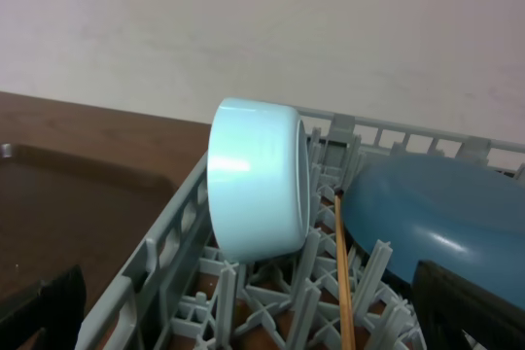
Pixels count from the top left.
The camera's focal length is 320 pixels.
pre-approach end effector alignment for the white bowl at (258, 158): Right 3mm, then up 5mm
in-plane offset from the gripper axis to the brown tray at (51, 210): Left 230mm, then down 116mm
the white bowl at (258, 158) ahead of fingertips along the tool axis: 93mm
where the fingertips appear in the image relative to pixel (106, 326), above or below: Above
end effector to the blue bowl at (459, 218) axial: 135mm
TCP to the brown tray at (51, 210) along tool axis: 234mm
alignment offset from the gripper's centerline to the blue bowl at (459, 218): Right 160mm, then down 61mm
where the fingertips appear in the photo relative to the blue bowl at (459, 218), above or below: Below
